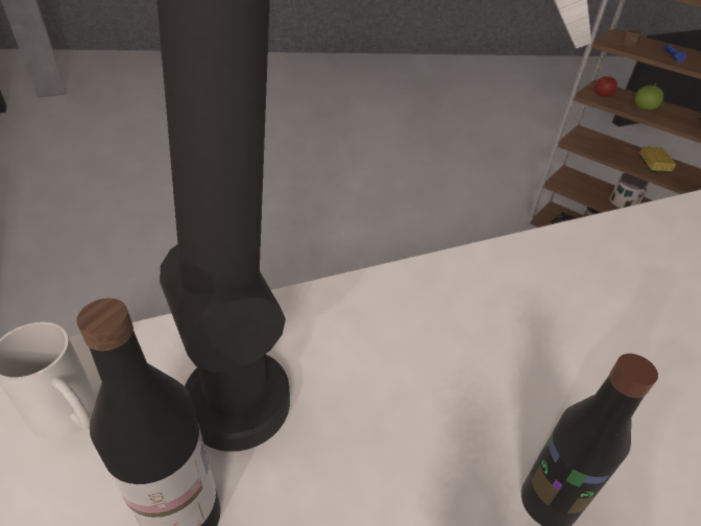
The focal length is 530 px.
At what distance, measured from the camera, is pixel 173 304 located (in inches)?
19.16

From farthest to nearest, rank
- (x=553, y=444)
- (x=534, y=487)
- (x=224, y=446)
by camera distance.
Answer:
(x=224, y=446) → (x=534, y=487) → (x=553, y=444)

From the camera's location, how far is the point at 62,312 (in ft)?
5.068

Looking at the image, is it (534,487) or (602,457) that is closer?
(602,457)

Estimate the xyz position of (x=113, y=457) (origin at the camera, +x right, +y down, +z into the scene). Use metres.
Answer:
(-0.172, 0.141, 0.387)

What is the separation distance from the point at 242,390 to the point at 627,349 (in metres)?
0.518

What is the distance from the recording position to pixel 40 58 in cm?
241.4

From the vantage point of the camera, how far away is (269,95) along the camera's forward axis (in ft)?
8.659

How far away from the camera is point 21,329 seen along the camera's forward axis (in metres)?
0.566

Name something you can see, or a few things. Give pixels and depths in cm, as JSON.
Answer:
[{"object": "mug", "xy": [46, 384], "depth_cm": 53.8}, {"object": "bottle", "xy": [146, 427], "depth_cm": 38.2}]

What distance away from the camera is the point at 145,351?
2.262 feet

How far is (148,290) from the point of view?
1624mm

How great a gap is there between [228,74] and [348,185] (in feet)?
5.766

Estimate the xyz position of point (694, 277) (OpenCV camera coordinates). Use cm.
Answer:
(54.1, 2.2, 84.3)

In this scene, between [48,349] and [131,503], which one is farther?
[48,349]

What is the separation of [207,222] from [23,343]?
31.5cm

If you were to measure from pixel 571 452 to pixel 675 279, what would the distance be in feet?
1.664

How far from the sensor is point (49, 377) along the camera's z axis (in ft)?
1.758
